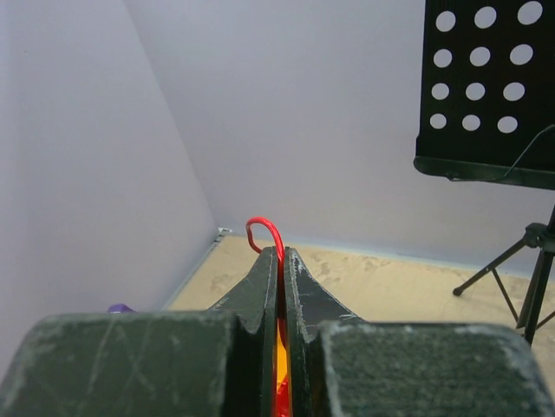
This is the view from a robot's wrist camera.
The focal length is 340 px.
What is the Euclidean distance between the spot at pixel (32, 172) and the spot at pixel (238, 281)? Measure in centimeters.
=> 57.8 centimeters
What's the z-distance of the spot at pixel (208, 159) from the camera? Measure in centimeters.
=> 106.8 centimeters
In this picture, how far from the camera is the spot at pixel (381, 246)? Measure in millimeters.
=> 989 millimeters
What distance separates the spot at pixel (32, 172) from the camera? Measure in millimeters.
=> 701 millimeters
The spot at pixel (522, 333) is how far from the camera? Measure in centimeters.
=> 63.7 centimeters
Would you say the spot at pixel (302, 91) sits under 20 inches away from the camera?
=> nope
